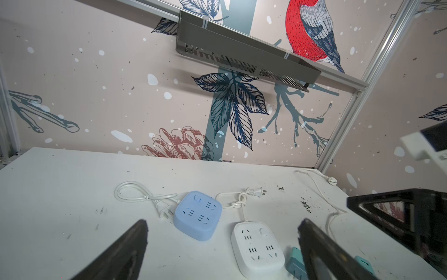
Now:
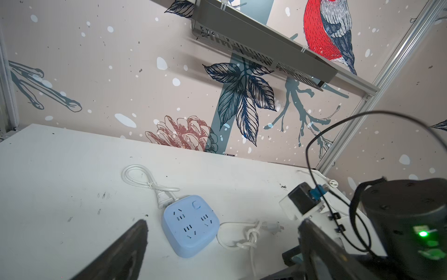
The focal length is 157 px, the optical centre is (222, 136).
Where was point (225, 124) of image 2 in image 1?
[220, 132]
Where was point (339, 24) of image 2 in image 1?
[320, 26]
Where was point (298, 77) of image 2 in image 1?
[283, 81]
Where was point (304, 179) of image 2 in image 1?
[301, 179]
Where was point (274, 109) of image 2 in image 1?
[266, 113]
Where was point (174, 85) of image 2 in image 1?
[166, 99]
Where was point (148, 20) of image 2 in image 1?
[136, 41]
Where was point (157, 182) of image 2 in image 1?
[154, 193]
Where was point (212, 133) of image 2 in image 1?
[207, 141]
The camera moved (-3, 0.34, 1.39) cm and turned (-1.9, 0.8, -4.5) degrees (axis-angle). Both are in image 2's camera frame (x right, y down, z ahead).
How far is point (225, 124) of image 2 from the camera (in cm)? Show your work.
Match in image 1: (220, 132)
Lens distortion: small
Corrected for the turn = (220, 132) rotated by (1.9, -0.8, 4.5) degrees = (218, 127)
Parallax in x = 218 - 225 = -7 px, too small to triangulate
Depth ~ 61.1 cm
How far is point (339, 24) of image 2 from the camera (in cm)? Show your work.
Match in image 1: (320, 26)
Lens distortion: small, but non-square pixels can throw off triangulation
Depth ~ 54.3 cm
